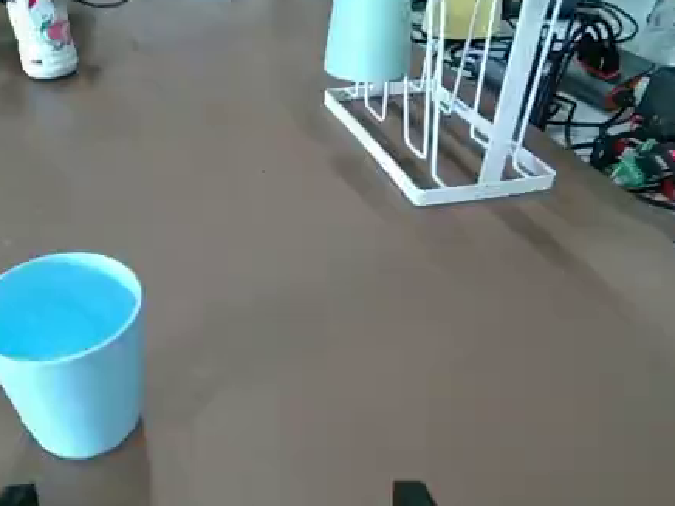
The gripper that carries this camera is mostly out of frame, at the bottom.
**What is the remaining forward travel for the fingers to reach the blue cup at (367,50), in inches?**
14.4 inches.

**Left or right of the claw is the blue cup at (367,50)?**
Right.

